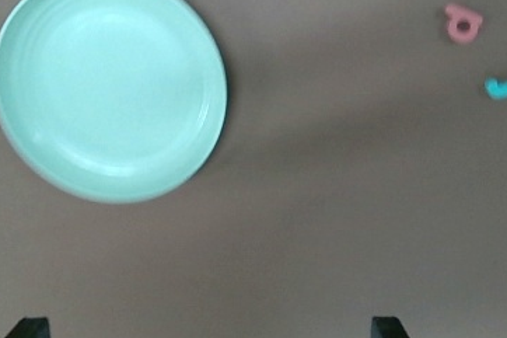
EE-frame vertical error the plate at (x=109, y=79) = Up 0.074 m.
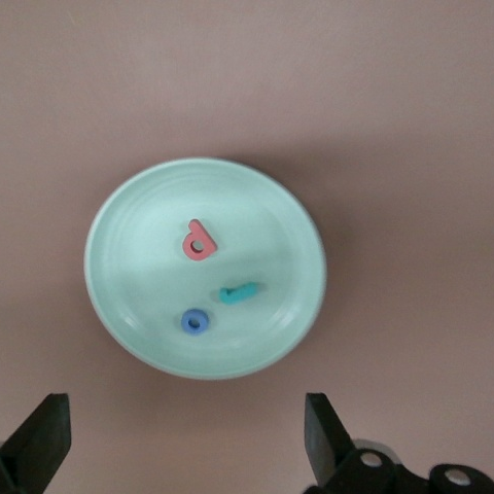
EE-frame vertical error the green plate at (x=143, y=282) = Up 0.017 m.
